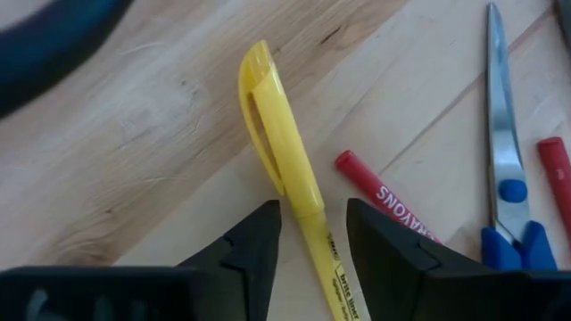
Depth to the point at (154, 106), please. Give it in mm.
98 millimeters
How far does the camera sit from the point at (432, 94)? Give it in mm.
114 millimeters
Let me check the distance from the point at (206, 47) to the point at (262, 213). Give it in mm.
60 millimeters
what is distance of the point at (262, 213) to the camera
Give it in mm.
90 millimeters
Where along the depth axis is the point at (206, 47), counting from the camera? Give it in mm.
100 millimeters
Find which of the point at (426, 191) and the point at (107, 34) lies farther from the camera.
the point at (426, 191)
